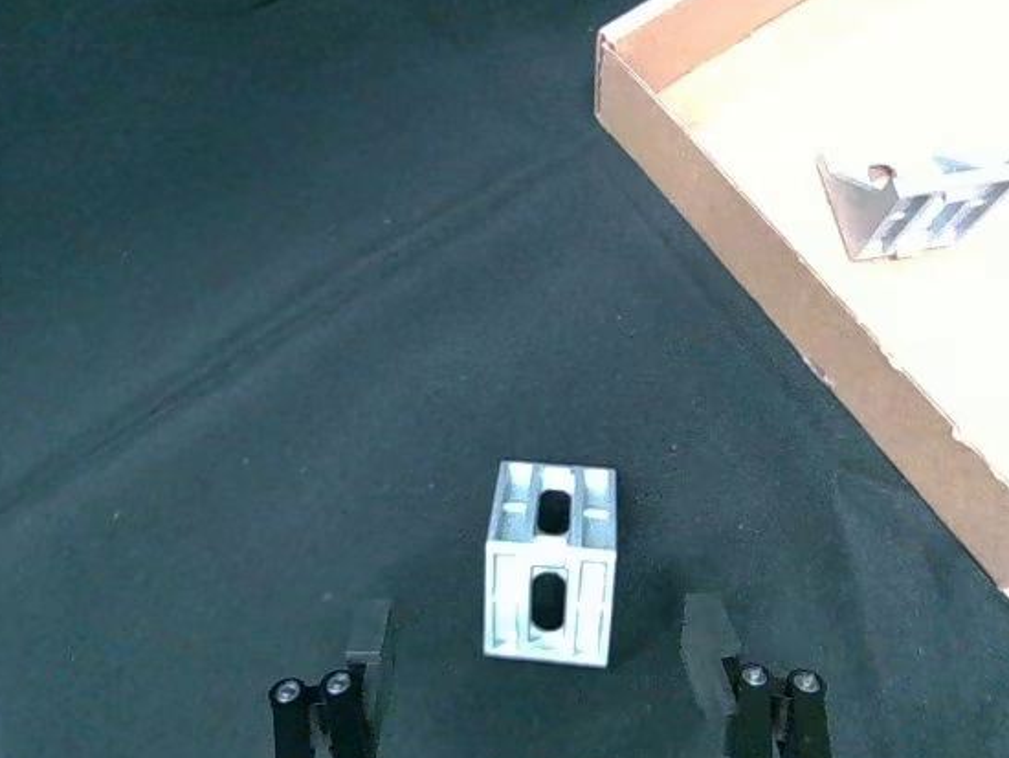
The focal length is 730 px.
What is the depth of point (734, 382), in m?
0.225
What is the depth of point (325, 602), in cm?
21.5
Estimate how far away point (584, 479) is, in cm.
21.1
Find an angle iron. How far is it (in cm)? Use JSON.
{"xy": [551, 562], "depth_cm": 18.6}
